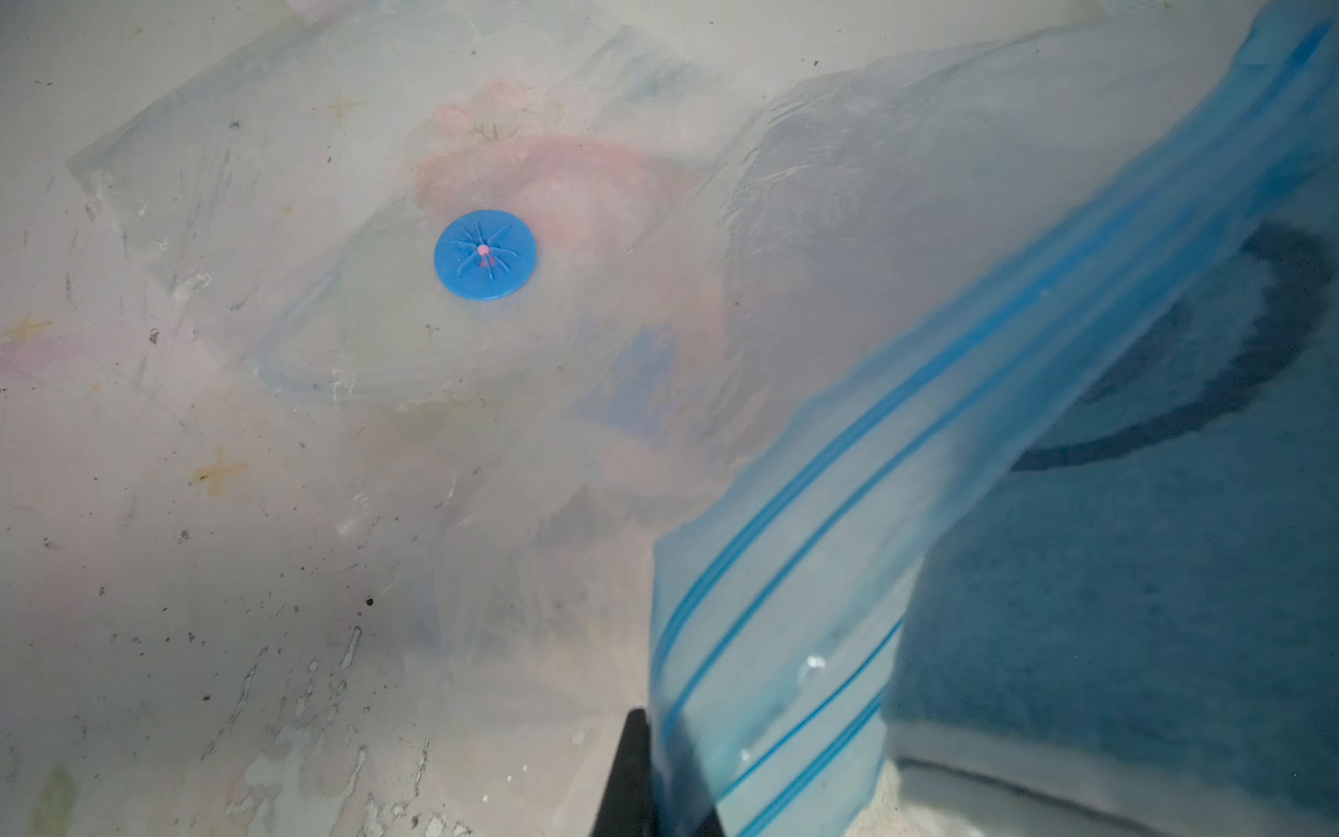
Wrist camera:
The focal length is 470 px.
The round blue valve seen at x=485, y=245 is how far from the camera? 255 mm or so.
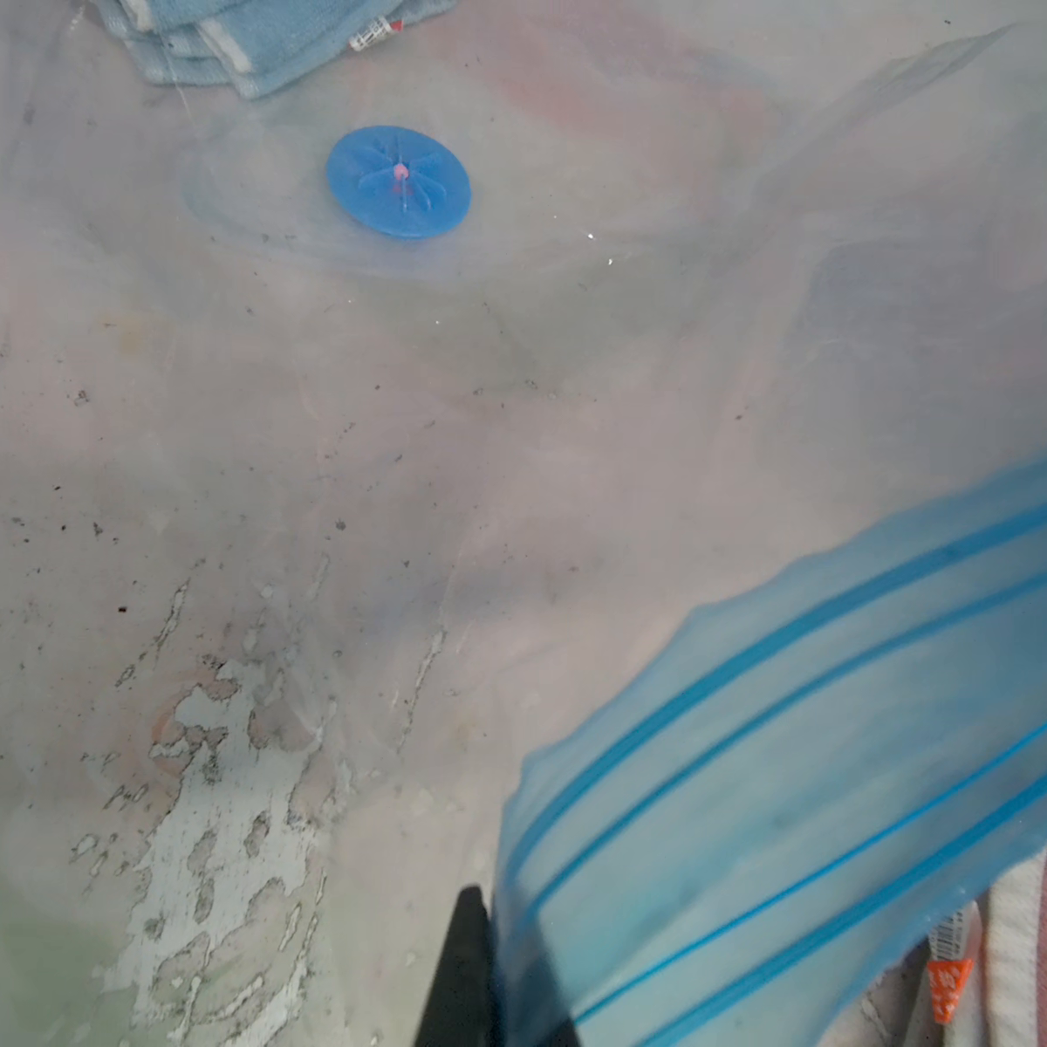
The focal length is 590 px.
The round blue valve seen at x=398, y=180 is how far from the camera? 226 mm or so.
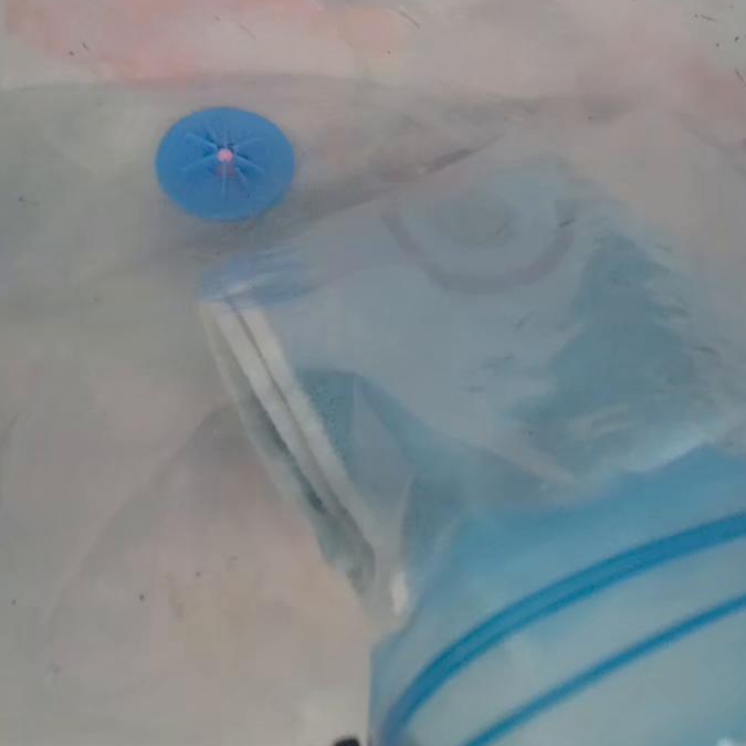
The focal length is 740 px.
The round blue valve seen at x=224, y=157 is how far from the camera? 299 mm or so.
